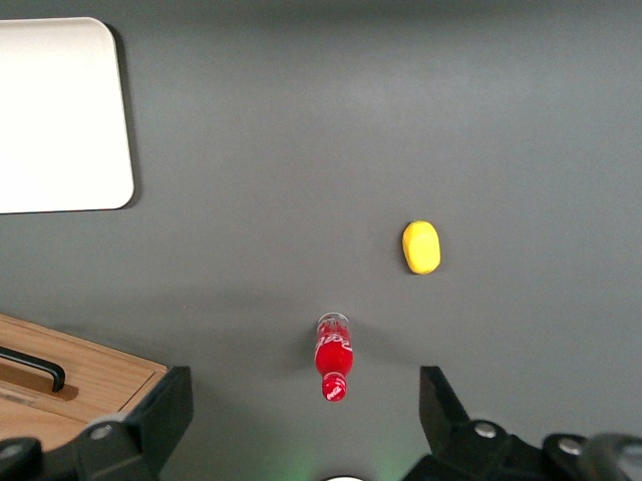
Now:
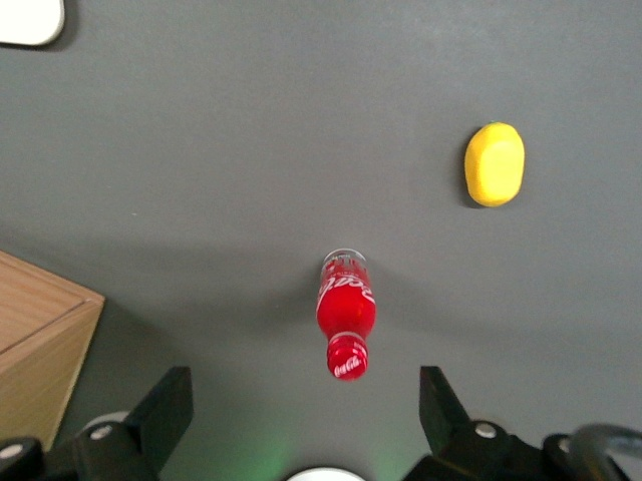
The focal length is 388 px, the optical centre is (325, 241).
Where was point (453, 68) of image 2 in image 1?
[385, 188]
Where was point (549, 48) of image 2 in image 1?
[445, 168]
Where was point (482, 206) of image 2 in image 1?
[418, 274]
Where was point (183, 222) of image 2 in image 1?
[218, 308]
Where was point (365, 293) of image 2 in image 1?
[344, 345]
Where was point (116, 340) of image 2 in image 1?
hidden
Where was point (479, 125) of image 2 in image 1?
[408, 222]
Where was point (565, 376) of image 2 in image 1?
[502, 383]
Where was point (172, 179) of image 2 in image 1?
[208, 280]
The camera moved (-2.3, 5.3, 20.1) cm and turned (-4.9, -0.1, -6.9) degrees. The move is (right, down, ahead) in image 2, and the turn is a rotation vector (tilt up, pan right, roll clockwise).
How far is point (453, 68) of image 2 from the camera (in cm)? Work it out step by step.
Same point in image 1: (385, 188)
Lens distortion: small
Corrected for the turn = (385, 188) rotated by (4.9, 0.1, 6.9) degrees = (395, 162)
Disparity in y = 162 − 68 = 94 px
Pixels from centre = 162 − 241 = -79 px
Depth = (focal length × move down − pixels from centre × move ahead) ÷ disparity = (388 × 5.3 − (-79) × 20.1) ÷ 94 = (2056.4 − (-1587.9)) ÷ 94 = 3644.3 ÷ 94 = 38.8 cm
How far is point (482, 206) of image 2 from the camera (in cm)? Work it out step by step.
Same point in image 1: (418, 274)
Lens distortion: small
Corrected for the turn = (418, 274) rotated by (4.9, 0.1, 6.9) degrees = (416, 252)
Disparity in x = 416 − 482 = -66 px
Pixels from centre = 416 − 325 = 91 px
Depth = (focal length × move right − pixels from centre × move ahead) ÷ disparity = (388 × (-2.3) − 91 × 20.1) ÷ (-66) = (-892.4 − 1829.1) ÷ (-66) = -2721.5 ÷ (-66) = 41.2 cm
